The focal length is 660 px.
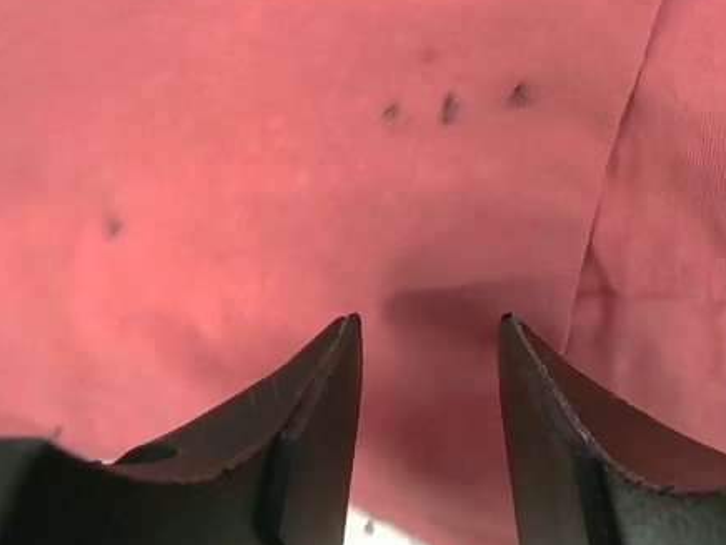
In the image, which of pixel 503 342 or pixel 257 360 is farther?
pixel 257 360

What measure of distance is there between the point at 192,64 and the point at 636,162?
0.347 ft

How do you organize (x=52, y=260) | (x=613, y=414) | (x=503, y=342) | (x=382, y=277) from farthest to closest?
(x=52, y=260) > (x=382, y=277) > (x=503, y=342) > (x=613, y=414)

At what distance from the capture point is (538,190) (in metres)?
0.148

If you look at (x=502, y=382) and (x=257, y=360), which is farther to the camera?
(x=257, y=360)

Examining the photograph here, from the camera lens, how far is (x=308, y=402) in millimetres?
97

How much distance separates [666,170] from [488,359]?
0.061m

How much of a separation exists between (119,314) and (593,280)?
12.7cm

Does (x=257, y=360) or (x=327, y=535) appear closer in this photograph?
(x=327, y=535)

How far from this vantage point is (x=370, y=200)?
160mm

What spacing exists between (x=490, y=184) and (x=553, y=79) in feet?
0.090

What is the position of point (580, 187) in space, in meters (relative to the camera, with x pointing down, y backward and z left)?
(-0.019, -0.145, -0.050)

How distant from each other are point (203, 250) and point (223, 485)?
125mm

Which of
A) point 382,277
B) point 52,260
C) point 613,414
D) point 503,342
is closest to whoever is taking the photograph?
point 613,414

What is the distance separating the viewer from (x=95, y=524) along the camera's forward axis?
1.72 inches

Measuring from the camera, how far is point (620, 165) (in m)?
0.140

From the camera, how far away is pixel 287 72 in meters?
0.153

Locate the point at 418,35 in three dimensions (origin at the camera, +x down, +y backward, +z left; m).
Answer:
(-0.052, -0.142, -0.012)

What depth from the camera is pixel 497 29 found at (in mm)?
137

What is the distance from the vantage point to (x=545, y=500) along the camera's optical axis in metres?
0.089

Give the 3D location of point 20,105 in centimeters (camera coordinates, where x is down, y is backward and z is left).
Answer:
(-4.3, -17.6, 8.7)

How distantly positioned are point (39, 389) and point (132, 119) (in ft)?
0.294

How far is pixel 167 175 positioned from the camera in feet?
0.566
